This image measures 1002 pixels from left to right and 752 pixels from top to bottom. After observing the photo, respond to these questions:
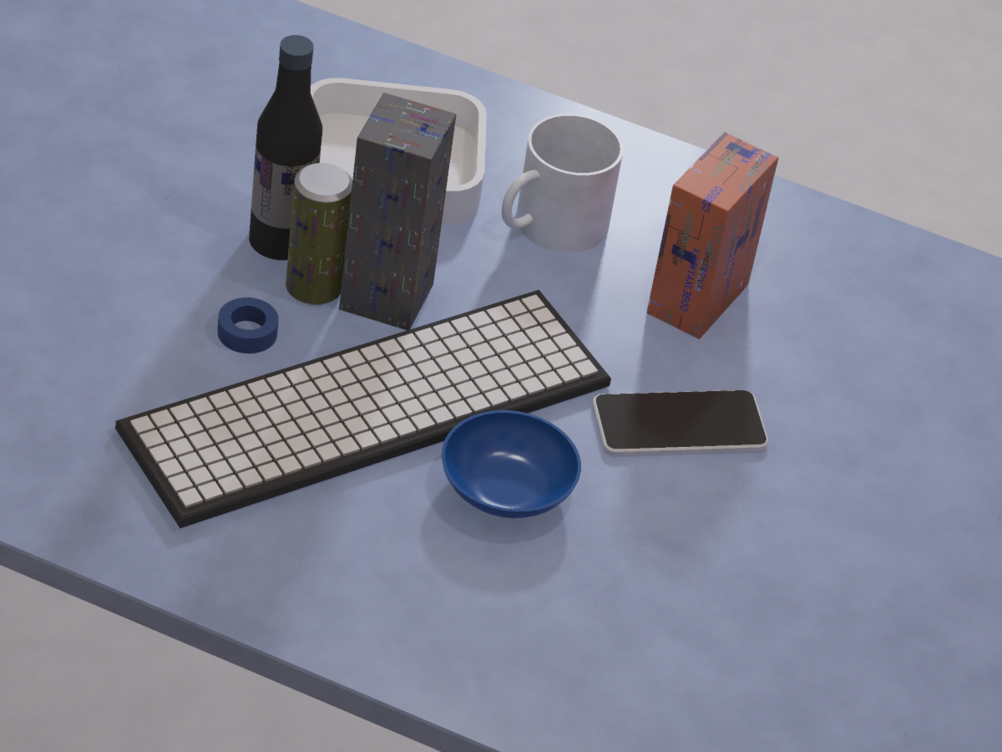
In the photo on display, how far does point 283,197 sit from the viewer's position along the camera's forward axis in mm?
2634

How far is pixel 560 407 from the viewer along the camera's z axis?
258.9cm

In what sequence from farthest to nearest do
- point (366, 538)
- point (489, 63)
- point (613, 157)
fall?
point (489, 63) → point (613, 157) → point (366, 538)

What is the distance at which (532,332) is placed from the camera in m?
2.631

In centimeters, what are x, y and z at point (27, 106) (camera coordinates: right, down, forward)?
(-46.6, -26.5, 280.6)

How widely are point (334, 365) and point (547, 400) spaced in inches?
7.66

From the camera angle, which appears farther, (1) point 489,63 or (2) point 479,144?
(1) point 489,63

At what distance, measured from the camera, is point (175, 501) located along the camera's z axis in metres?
2.431

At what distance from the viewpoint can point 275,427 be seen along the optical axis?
250.9 centimetres

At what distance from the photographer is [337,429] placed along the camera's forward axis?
2511 mm

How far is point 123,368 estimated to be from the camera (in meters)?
2.559

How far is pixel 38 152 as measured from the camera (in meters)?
2.759

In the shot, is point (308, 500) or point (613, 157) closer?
point (308, 500)

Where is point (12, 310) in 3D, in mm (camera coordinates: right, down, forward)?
(-444, -60, 2597)

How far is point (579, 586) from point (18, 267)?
619 millimetres

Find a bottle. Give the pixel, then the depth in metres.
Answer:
(284,148), 2.594 metres

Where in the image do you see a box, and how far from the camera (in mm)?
[711,235], 2593 mm

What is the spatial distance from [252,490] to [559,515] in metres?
0.268

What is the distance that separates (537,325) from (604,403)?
108 millimetres
